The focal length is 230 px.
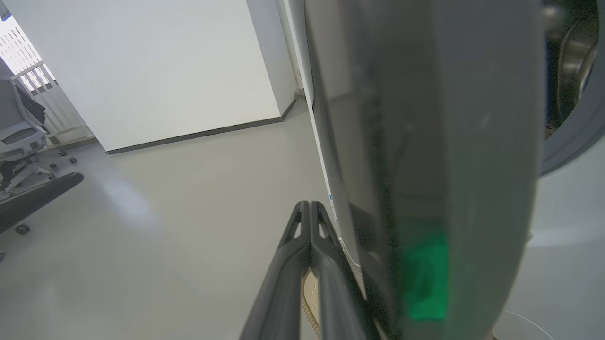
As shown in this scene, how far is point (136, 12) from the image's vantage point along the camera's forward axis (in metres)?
1.25

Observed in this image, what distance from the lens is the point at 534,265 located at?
26.6cm

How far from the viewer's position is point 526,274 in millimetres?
279

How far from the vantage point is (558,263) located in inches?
9.56
